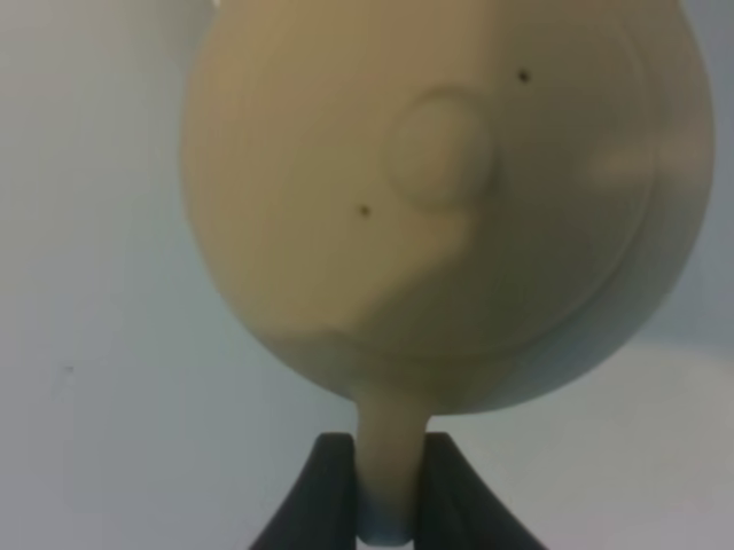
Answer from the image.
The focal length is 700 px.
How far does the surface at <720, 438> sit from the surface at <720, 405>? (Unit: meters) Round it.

0.01

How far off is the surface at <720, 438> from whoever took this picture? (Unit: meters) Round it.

0.20

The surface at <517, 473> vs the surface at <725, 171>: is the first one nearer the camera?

no

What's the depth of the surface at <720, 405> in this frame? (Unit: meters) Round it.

0.19

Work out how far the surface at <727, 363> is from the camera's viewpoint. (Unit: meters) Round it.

0.18

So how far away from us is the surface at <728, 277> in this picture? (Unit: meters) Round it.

0.17

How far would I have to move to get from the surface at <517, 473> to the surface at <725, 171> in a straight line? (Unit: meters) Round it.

0.12

